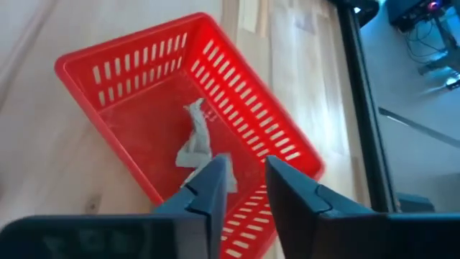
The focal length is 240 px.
(1) In the image from the wrist camera, what shift lines the gripper up on the red basket at pixel <141, 75>? Give it in metres.
Solution: left 0.076, up 0.031
(2) By how much should the gripper move forward to bring its tips level with the red basket at pixel <141, 75>? Give it in metres. Number only.
Solution: 0.082
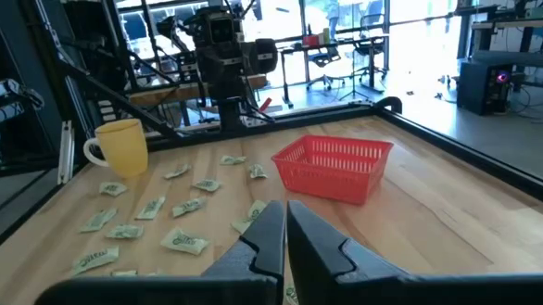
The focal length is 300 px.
(3) In the image from the wrist camera, what shift lines the gripper up on the small packet at pixel <178, 241>? Give it in metres.
Solution: left 0.115, down 0.164
(4) By how much should the gripper move forward to bring its tips level with the small packet at pixel <178, 241>? Give it in metres. Number only.
Solution: 0.220
